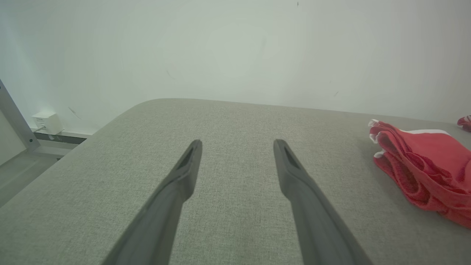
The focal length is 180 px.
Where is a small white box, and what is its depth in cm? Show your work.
Pixel: (46, 123)
Edge pixels: (47, 111), (47, 134)
Size in pixels = 134 - 111 = 23 px
Real size ≈ 10.0 cm
Depth = focal length * real size / size in pixels = 180 * 10.0 / 23 = 78.3 cm
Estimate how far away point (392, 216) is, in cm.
20.2
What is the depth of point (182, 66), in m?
0.605
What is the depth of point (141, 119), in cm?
38.5
